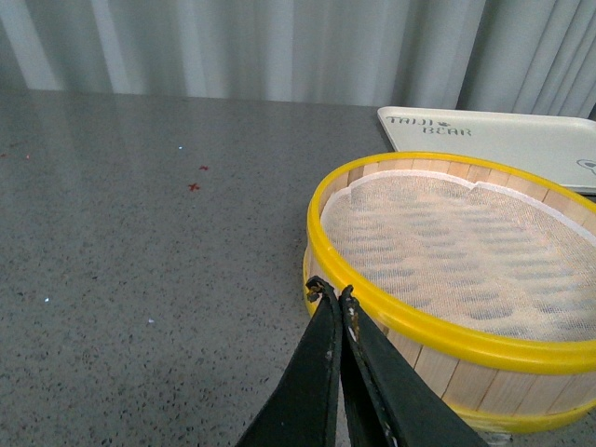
**Depth reading at the yellow-rimmed wooden steamer basket at (448, 353)?
A. 0.298 meters
B. 0.174 meters
C. 0.510 meters
D. 0.102 meters**
B

**Is the spot at (179, 111) nearer to the point the photo was taken from than the spot at (239, 209)?
A. No
B. Yes**
A

**Quick one: how much further out is the spot at (47, 248) than the spot at (79, 364)?
A. 0.046 meters
B. 0.346 meters
C. 0.177 meters
D. 0.090 meters**
D

**How much depth separates the spot at (62, 323) from the spot at (4, 209)?
A. 0.111 meters
B. 0.161 meters**
A

